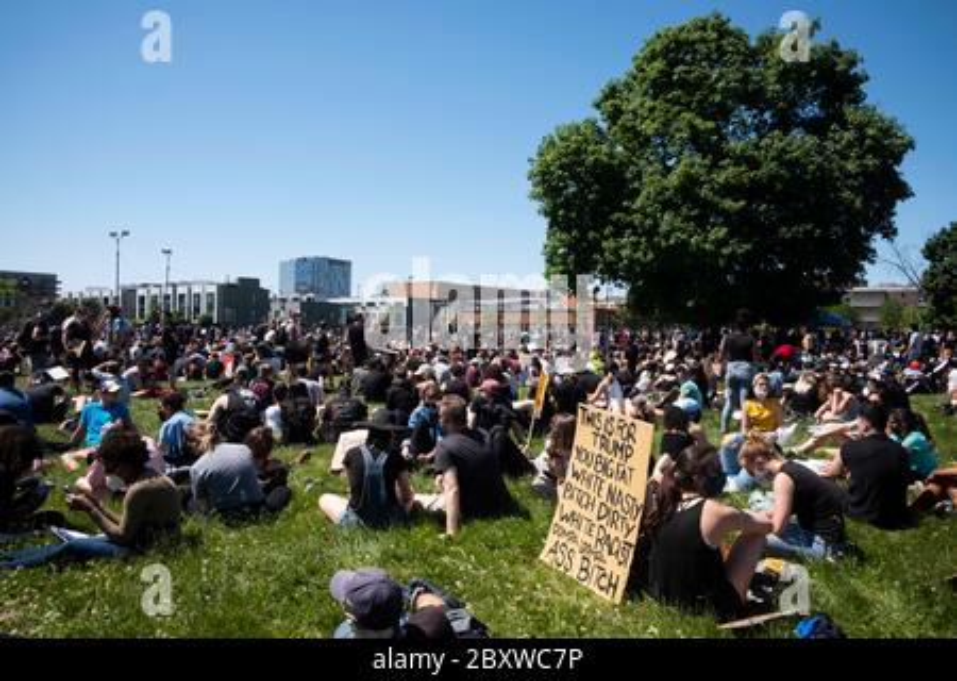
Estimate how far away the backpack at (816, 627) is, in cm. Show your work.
Edges: (792, 633), (844, 633)
True span ≈ 33.9 cm
Apparent span = 844 - 792 = 52 px
Focal length ≈ 720 px
Depth = focal length · true span / apparent span = 720 · 33.9 / 52 = 469.4 cm
